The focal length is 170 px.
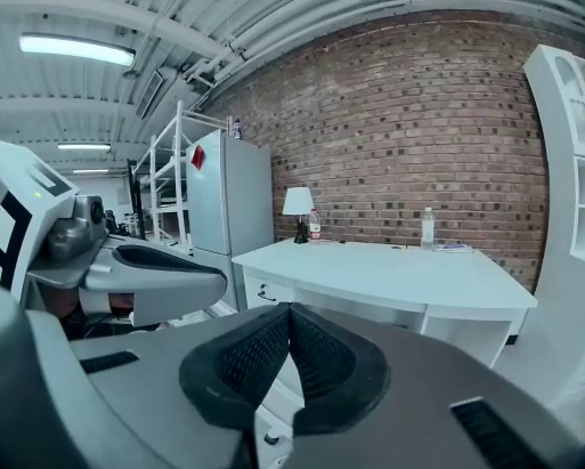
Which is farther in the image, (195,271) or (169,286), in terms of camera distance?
(195,271)

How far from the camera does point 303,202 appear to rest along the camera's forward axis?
3.405ft

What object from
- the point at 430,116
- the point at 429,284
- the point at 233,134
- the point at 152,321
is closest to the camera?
the point at 152,321

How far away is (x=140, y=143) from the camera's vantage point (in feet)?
9.440

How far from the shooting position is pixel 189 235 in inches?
58.21

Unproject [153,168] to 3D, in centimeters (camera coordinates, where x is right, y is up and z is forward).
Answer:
(-177.8, 81.3, 172.6)

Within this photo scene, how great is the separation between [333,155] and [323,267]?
87.2cm

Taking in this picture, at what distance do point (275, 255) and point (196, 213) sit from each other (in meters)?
0.777

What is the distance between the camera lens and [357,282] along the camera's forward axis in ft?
1.923

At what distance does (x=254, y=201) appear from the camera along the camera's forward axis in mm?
1297

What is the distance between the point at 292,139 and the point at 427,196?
1.116m

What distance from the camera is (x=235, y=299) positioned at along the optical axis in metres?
1.213

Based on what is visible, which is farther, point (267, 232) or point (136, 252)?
point (267, 232)

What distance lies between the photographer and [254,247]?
4.407ft

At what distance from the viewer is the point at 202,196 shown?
3.803ft

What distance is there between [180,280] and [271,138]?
163.5cm

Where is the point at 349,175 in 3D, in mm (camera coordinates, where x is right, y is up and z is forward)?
(410, 420, 1149)

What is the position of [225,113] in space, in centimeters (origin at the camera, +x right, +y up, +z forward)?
(-84.0, 149.1, 174.9)

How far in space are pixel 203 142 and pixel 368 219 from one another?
1.303m

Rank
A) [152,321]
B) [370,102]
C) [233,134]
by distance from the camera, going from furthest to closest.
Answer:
[233,134] > [370,102] > [152,321]

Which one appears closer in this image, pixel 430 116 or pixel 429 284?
pixel 429 284

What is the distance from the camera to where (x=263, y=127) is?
1471 millimetres

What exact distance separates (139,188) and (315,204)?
247.2cm
